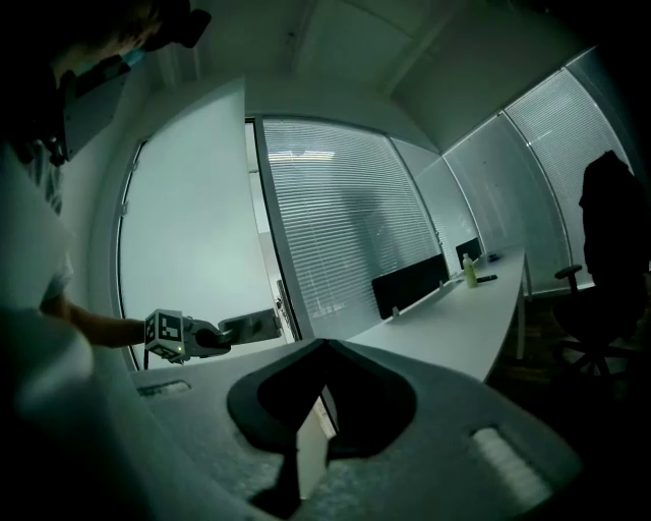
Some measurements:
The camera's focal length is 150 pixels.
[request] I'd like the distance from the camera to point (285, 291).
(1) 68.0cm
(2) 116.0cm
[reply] 1
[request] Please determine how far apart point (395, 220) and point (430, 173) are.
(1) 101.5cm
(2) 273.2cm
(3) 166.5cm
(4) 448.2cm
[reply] 1
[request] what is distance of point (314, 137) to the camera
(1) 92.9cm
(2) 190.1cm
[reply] 1
